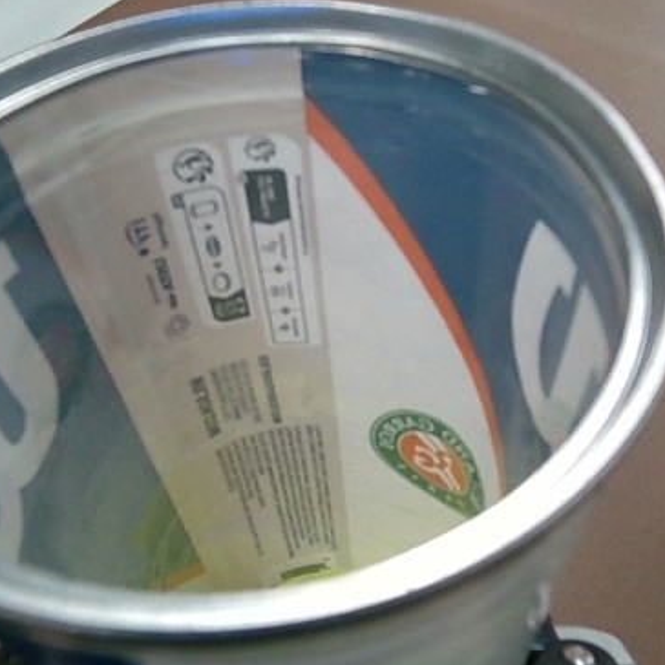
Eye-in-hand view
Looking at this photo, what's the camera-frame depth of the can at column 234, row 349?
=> 16.4 cm
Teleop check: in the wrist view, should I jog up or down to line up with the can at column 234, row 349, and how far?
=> Up 5.9 cm
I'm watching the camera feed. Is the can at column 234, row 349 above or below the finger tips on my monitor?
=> Above
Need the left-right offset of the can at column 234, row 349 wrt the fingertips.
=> Left 2.0 cm
